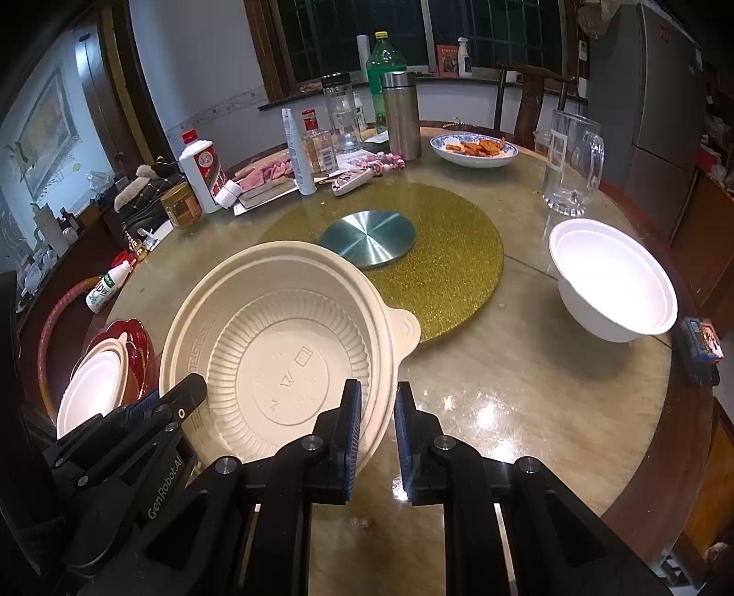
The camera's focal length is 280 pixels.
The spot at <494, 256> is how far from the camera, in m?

0.305

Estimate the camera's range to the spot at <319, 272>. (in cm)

15.2

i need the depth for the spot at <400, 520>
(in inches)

6.8

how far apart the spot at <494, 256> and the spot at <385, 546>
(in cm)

31.1

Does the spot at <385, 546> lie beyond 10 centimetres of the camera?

Yes.

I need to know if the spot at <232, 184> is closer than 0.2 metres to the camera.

No.

